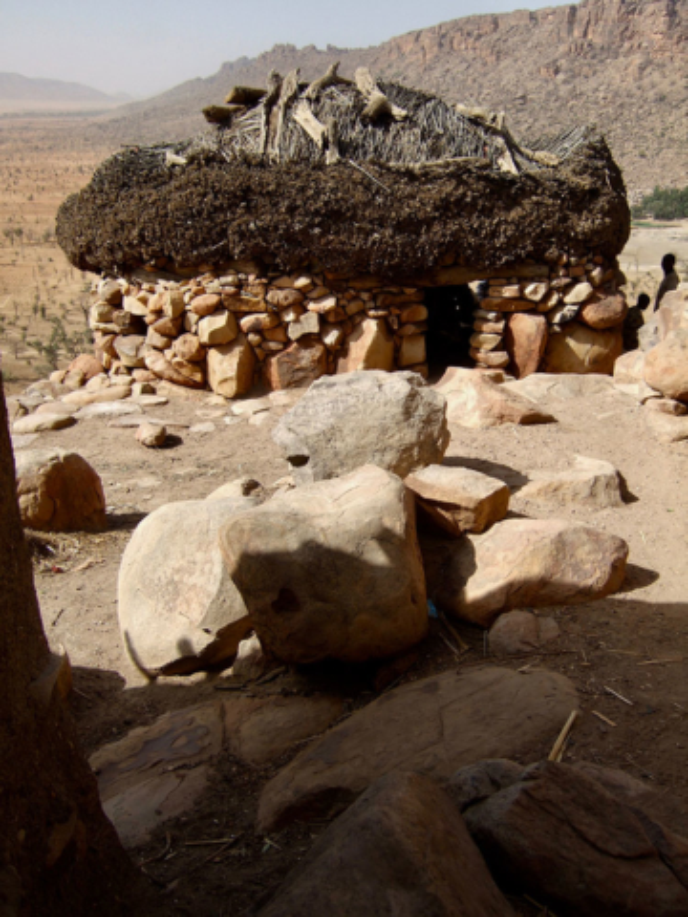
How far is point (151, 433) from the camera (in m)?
6.508
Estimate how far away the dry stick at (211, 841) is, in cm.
219.5
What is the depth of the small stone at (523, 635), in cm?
320.3
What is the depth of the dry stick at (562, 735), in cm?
227.6
